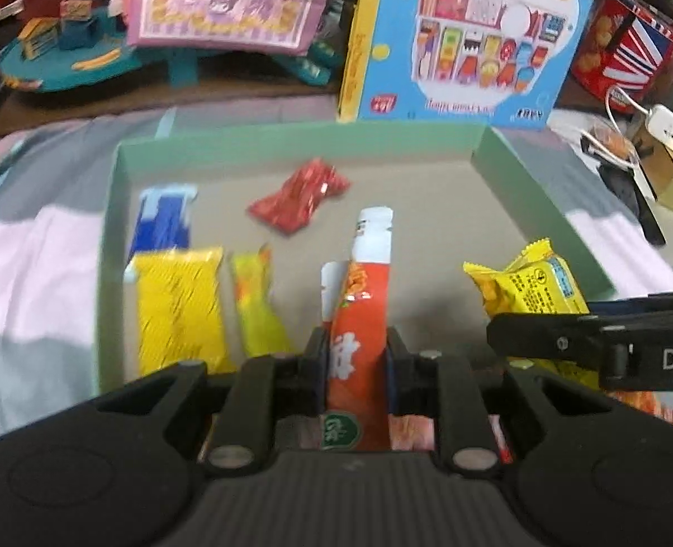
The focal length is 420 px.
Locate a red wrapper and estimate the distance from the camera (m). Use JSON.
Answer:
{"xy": [301, 203], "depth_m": 0.356}

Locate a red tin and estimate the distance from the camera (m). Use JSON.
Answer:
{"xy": [628, 46], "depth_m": 0.564}

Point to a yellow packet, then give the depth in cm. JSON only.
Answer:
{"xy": [180, 309], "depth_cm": 27.0}

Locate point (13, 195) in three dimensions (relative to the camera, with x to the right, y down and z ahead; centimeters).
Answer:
(-34.0, -7.2, 33.3)

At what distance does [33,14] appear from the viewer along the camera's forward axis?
0.379 metres

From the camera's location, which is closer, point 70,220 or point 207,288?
point 207,288

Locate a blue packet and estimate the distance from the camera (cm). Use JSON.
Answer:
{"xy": [164, 225], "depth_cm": 32.1}

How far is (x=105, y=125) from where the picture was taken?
414mm

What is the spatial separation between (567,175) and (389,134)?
260mm

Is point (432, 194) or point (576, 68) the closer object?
point (432, 194)

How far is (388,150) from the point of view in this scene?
41.4 centimetres

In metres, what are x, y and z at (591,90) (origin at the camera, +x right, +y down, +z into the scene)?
(0.531, -0.371, 0.684)

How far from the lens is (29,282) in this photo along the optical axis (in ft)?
0.894

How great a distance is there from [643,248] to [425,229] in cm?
29.4

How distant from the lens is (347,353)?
13.6 cm

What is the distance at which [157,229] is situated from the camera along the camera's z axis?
31.7 cm

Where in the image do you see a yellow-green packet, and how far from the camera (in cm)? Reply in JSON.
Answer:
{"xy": [259, 309], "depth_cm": 27.3}

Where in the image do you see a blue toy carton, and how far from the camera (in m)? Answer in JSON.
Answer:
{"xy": [465, 41], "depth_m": 0.432}

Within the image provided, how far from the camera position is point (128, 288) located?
29.6 centimetres

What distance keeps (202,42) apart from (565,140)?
59.5 centimetres

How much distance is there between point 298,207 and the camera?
35.7cm

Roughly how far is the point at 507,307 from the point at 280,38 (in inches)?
15.28
